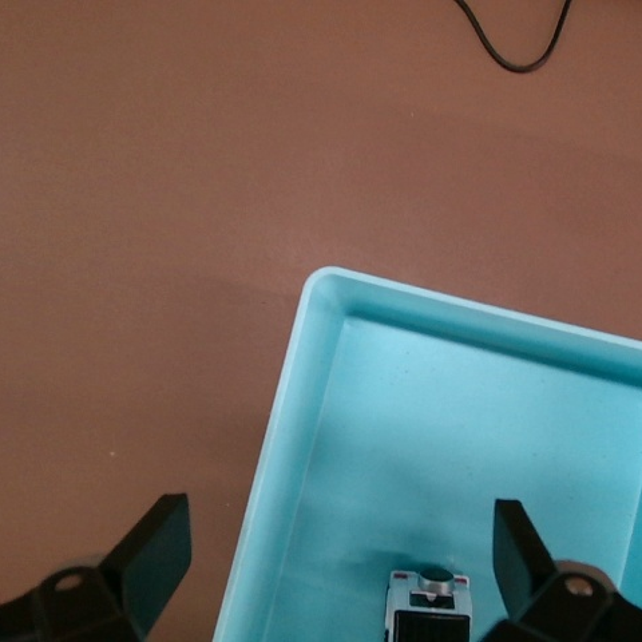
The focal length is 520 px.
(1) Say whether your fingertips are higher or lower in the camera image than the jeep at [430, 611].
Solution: higher
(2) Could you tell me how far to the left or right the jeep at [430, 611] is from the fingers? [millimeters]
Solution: 40 right
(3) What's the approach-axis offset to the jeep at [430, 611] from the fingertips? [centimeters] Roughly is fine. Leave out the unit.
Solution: 12
